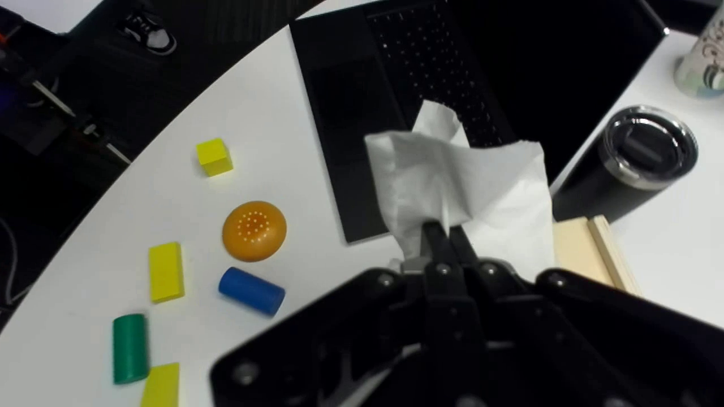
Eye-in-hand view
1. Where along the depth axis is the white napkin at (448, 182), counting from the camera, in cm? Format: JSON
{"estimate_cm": 16.4}
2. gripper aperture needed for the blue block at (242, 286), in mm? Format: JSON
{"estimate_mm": 29}
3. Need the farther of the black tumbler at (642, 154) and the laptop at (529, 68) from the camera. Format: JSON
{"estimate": "laptop"}
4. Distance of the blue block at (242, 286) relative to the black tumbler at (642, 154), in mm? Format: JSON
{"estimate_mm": 395}
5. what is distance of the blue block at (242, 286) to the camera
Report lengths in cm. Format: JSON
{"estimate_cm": 42.4}
